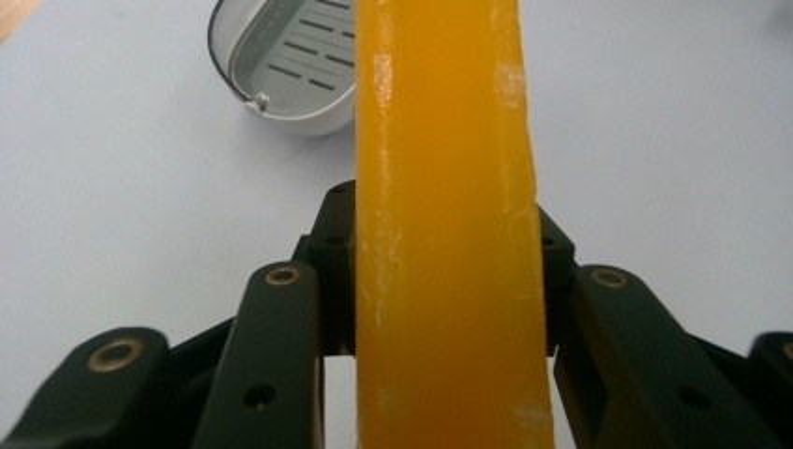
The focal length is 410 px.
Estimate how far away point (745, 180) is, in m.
0.226
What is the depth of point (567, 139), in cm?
23.4
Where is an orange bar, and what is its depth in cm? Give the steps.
Location: (453, 375)
Opposite edges: (357, 225), (537, 223)
Apparent span = √((537 − 357)² + (225 − 223)²) = 180 px
True span ≈ 3.3 cm
Distance from the camera = focal length × true span / apparent span = 410 × 3.3 / 180 = 7.5 cm
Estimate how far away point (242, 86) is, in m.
0.210
